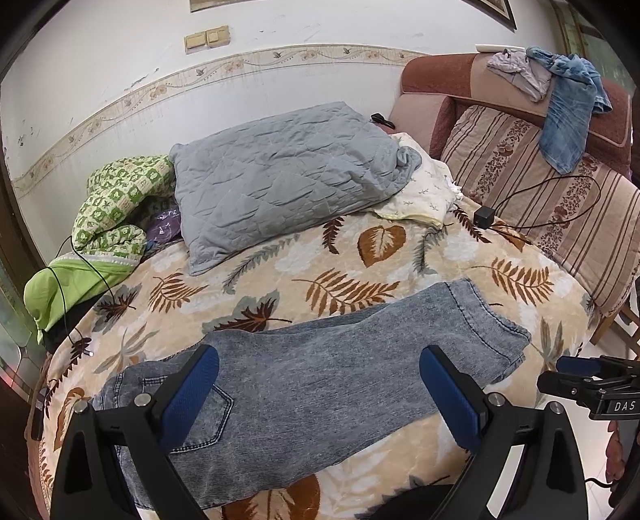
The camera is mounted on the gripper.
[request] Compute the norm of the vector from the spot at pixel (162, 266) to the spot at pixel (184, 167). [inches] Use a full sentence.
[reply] Measured in 3D, the distance from the spot at pixel (162, 266) to the spot at pixel (184, 167) is 10.8 in.
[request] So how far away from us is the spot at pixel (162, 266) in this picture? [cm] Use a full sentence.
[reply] Along the camera's viewing axis, the spot at pixel (162, 266) is 56.4 cm out.
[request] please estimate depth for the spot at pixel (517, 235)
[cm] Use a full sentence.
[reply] From the viewpoint of this photo, the spot at pixel (517, 235) is 48.7 cm away.
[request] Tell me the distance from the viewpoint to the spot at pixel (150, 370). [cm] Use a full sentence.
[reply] The distance between the lens and the spot at pixel (150, 370) is 26.7 cm.
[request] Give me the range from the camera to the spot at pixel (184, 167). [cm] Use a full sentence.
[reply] In this image, the depth of the spot at pixel (184, 167) is roughly 58.0 cm.
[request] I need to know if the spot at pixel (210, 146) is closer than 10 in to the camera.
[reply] no
